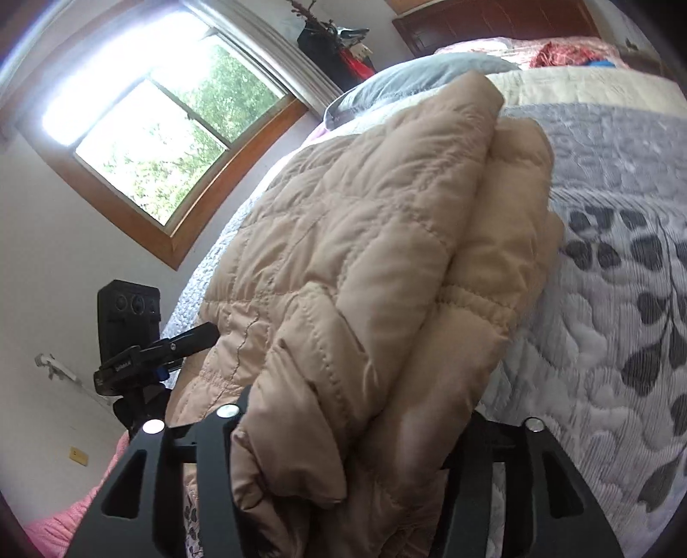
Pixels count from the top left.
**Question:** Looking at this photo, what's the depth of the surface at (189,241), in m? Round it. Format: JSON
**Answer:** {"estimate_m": 1.24}

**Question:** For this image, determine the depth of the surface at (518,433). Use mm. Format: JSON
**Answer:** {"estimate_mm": 61}

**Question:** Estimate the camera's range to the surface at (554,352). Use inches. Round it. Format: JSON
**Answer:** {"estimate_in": 4}

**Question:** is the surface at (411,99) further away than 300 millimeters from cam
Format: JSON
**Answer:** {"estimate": true}

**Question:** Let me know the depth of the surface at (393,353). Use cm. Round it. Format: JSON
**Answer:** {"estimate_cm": 7}

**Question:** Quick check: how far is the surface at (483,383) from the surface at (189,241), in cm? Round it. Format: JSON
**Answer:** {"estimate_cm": 150}

